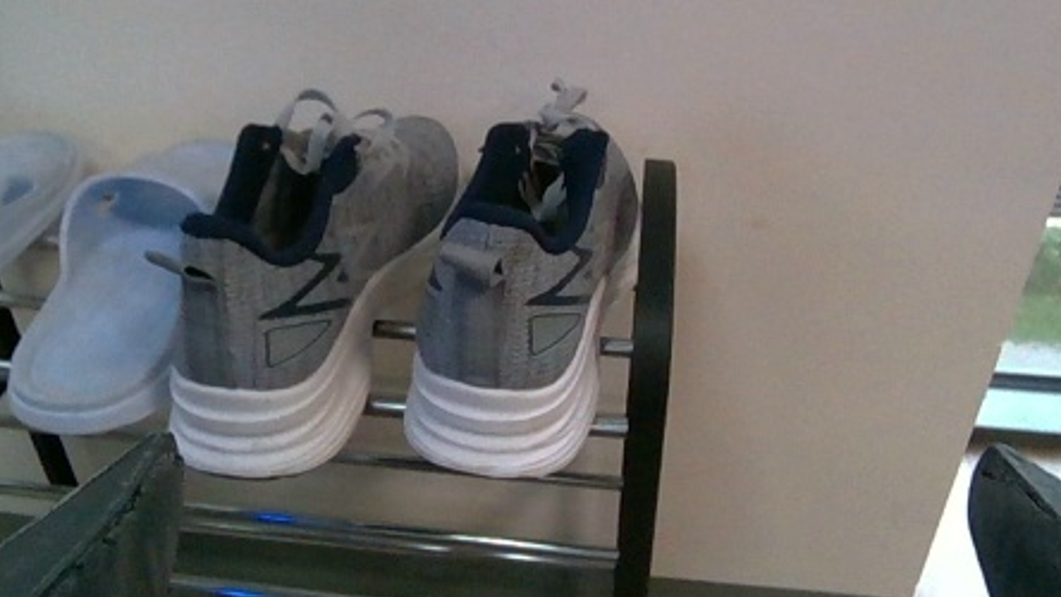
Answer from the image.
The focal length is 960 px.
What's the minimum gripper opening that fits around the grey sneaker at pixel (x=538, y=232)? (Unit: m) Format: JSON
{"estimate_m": 0.083}
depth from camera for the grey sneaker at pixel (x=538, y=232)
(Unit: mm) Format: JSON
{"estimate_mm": 416}
